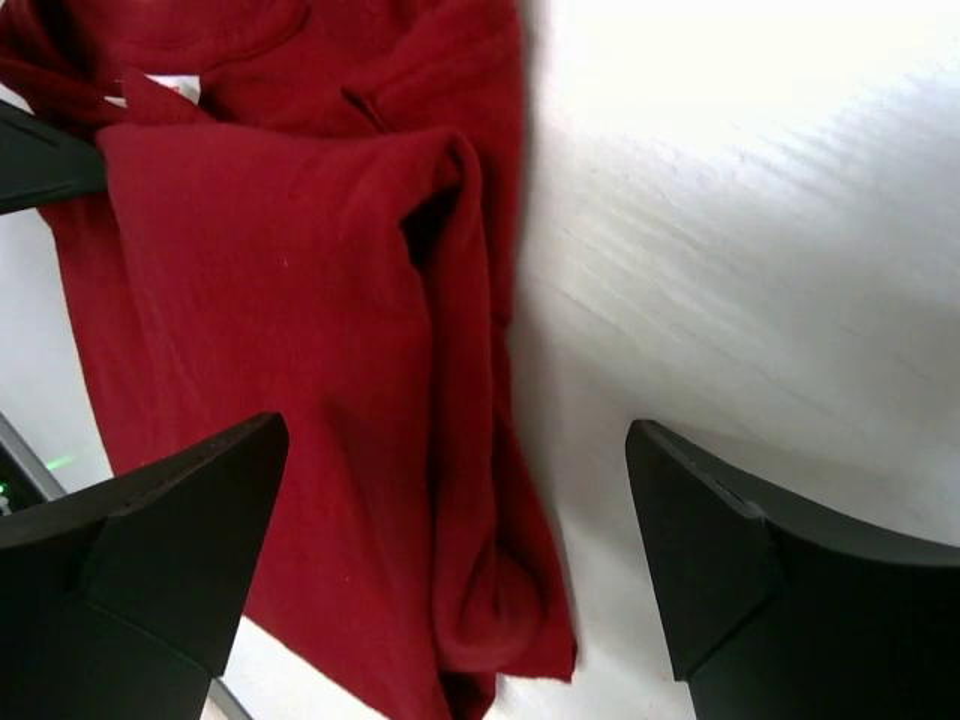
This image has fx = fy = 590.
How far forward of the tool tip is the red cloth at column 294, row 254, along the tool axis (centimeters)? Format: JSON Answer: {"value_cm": 3.1}
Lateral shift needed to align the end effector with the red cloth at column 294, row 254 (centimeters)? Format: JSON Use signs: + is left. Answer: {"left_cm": 3.9}
